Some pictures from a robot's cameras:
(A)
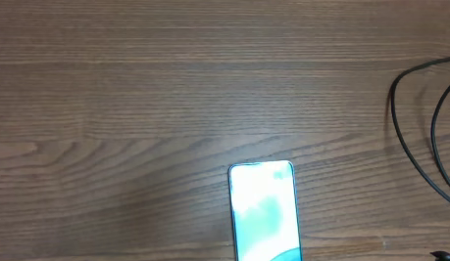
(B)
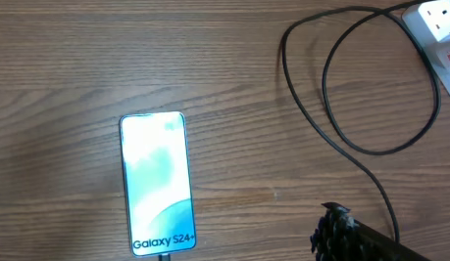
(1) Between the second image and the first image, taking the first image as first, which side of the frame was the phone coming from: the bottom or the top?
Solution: the bottom
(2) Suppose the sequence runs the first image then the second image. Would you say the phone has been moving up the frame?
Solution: yes
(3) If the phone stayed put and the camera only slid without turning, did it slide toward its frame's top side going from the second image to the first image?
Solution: yes
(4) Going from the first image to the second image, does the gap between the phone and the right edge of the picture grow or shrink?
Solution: grow
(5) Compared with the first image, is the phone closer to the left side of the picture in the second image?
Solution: yes
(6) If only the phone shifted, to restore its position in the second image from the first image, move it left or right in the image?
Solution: left
